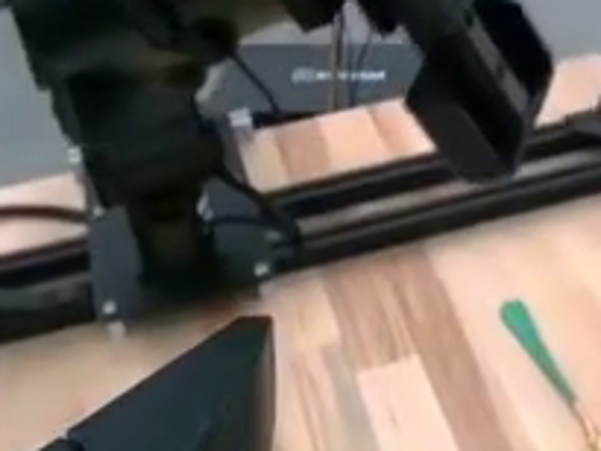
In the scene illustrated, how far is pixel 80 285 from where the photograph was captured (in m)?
0.685

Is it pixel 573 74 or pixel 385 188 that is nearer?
pixel 385 188

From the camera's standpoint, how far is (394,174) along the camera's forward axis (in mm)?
743

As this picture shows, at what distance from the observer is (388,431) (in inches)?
23.05

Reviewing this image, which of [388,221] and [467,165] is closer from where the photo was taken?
[467,165]

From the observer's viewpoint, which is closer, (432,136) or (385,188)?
(432,136)

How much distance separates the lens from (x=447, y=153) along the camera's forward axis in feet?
0.900

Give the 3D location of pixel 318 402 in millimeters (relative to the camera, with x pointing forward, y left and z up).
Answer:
(610, -12, -112)

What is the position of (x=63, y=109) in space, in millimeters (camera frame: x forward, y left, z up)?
(335, 81, 40)

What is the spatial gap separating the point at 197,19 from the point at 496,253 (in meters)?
0.453

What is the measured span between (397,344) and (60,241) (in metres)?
0.267

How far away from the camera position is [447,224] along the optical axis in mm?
712

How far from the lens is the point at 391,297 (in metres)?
0.670

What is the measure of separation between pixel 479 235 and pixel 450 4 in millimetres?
474

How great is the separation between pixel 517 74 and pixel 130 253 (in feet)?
1.497

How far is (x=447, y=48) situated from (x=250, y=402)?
185 millimetres

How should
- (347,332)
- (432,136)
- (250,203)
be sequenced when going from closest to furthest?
(432,136) < (347,332) < (250,203)

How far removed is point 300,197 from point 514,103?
470mm

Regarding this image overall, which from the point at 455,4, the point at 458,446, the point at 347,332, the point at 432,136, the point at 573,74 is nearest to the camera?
the point at 455,4

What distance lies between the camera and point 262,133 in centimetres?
82.3

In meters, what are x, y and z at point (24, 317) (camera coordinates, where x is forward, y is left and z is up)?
(0.670, 0.187, -0.063)

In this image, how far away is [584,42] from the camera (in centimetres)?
244.9

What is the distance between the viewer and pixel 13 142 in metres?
2.293
